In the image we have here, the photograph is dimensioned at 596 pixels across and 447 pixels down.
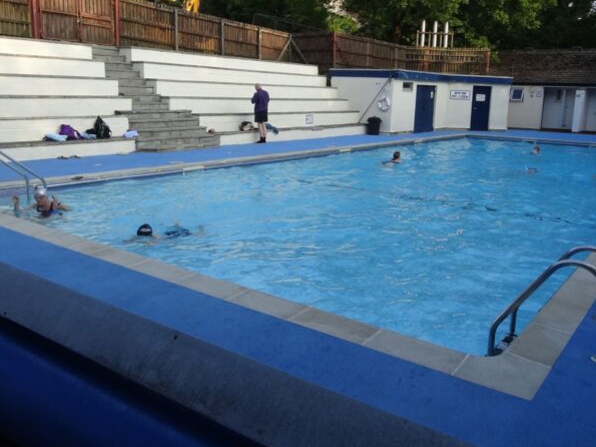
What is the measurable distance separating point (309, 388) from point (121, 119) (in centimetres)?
1352

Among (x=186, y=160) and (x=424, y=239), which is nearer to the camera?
(x=424, y=239)

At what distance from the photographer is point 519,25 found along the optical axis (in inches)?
1231

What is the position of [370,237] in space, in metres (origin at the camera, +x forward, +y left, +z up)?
(8.08, -1.11, -0.20)

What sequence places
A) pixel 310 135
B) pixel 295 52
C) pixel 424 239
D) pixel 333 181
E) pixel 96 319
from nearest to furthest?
pixel 96 319 < pixel 424 239 < pixel 333 181 < pixel 310 135 < pixel 295 52

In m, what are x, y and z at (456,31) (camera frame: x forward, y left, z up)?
(30.96, -9.54, 11.57)

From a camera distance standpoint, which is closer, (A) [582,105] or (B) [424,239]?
(B) [424,239]

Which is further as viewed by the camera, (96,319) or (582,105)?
(582,105)

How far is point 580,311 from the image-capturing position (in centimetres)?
420

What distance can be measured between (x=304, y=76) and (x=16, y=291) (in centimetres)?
2079

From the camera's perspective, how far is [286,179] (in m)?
12.0

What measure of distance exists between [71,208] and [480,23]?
99.0 ft

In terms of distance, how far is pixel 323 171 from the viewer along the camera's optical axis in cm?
1325

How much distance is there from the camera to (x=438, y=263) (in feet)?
22.9

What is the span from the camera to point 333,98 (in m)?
22.2

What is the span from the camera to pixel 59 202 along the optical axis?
8.33 m

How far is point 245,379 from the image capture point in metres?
1.70

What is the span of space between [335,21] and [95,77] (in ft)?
65.6

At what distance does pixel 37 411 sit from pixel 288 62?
2215 cm

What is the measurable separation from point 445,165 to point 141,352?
565 inches

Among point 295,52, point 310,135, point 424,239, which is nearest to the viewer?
point 424,239

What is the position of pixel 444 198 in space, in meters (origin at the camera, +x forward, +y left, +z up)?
(10.75, -3.02, 0.51)

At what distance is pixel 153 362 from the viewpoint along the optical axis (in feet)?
6.25
